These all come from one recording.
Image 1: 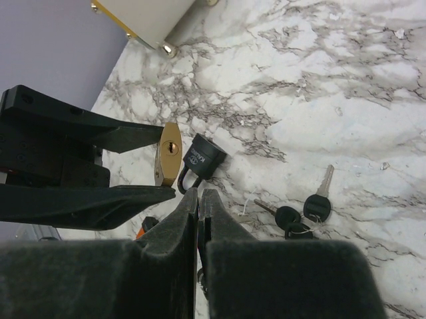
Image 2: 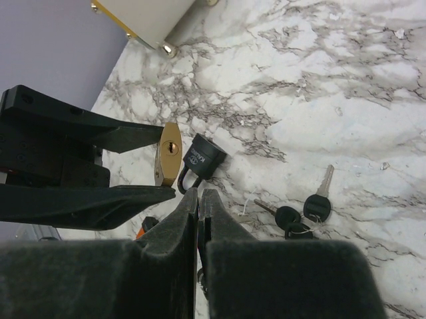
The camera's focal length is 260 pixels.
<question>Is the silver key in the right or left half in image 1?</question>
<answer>right</answer>
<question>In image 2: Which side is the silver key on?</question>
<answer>right</answer>
